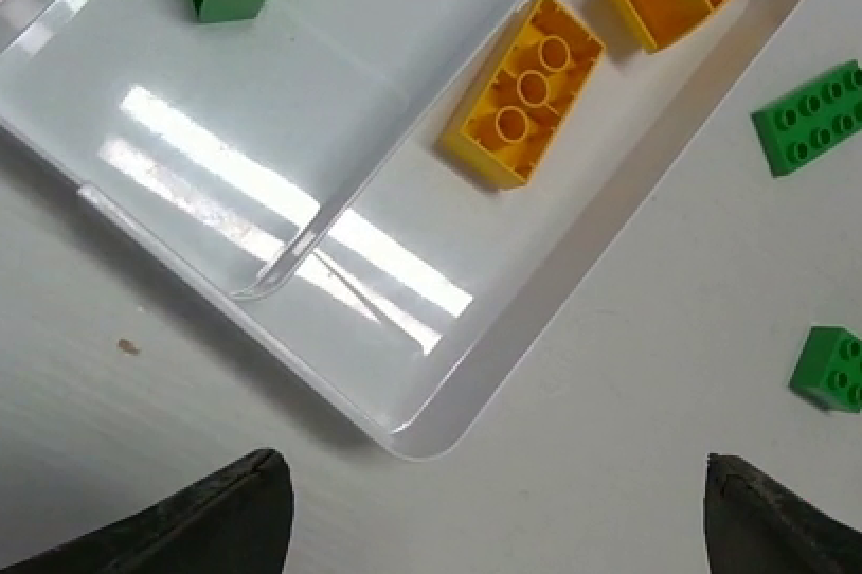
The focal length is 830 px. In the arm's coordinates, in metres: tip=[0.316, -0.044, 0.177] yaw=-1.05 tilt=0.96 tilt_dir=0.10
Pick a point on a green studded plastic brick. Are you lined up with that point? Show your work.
Green studded plastic brick: at (824, 111)
Spot straight below the gripper: (280, 408)
Offset right in the image ≈ 0.245 m
Offset up in the image ≈ 0.130 m
Image right, in the arm's axes = (cos(yaw), sin(yaw)) = (cos(-1.05), sin(-1.05)) = (0.498, -0.867)
Image up, in the arm's axes = (-sin(yaw), cos(yaw)) = (0.867, 0.498)
Move = offset right × image right + offset up × image up = 0.245 × (0.498, -0.867) + 0.130 × (0.867, 0.498) = (0.235, -0.148) m
Goal = tip + move = (0.316, -0.044) + (0.235, -0.148) = (0.551, -0.192) m
Distance to move = √(0.235² + (-0.148)²) = 0.278 m
Lined up (within 0.02 m)? 0.278 ≥ 0.02, so no
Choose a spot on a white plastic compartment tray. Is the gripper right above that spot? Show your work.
White plastic compartment tray: at (265, 153)
Spot straight below the gripper: (280, 408)
Offset right in the image ≈ -0.005 m
Offset up in the image ≈ 0.087 m
Image right, in the arm's axes = (cos(yaw), sin(yaw)) = (cos(-1.05), sin(-1.05)) = (0.498, -0.867)
Image up, in the arm's axes = (-sin(yaw), cos(yaw)) = (0.867, 0.498)
Move = offset right × image right + offset up × image up = -0.005 × (0.498, -0.867) + 0.087 × (0.867, 0.498) = (0.073, 0.048) m
Goal = tip + move = (0.316, -0.044) + (0.073, 0.048) = (0.389, 0.004) m
Distance to move = √(0.073² + 0.048²) = 0.087 m
Lined up (within 0.02 m)? 0.087 ≥ 0.02, so no
